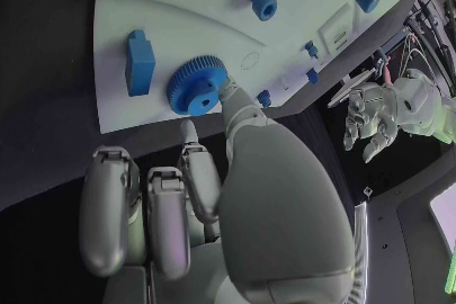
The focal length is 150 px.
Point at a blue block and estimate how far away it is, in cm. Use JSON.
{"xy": [141, 60], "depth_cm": 6.4}
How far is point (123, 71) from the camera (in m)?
0.09
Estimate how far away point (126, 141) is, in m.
0.17
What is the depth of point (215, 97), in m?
0.14
